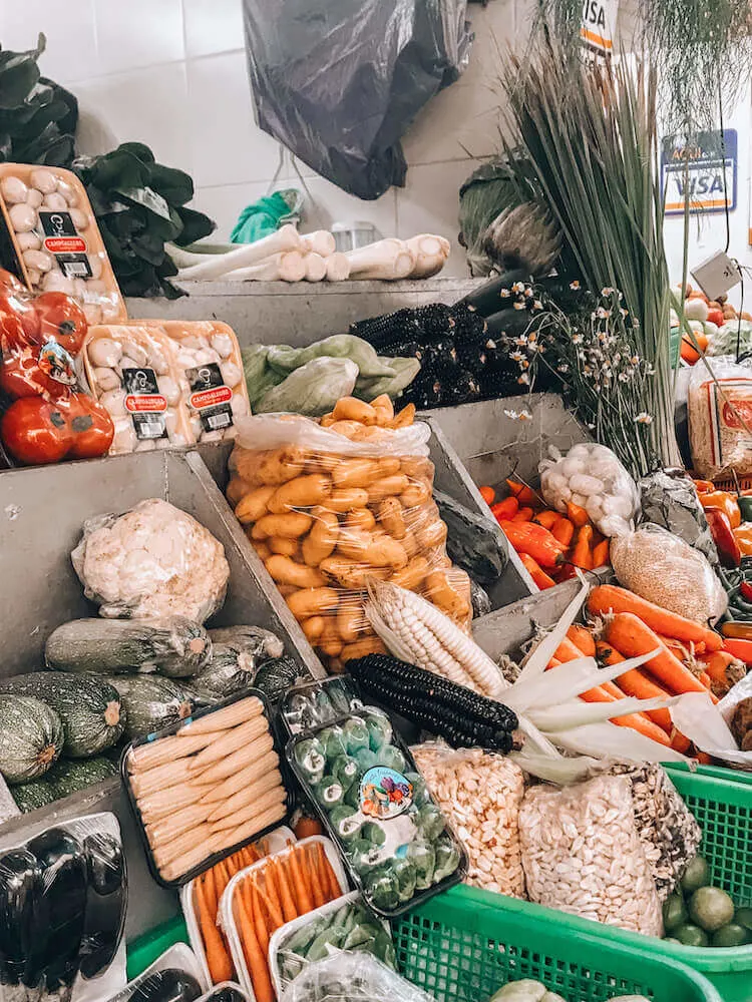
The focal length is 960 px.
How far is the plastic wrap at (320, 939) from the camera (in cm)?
145.4
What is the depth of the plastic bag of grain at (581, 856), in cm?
161.9
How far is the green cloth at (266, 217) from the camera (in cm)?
500.8
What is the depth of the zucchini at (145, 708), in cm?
169.1
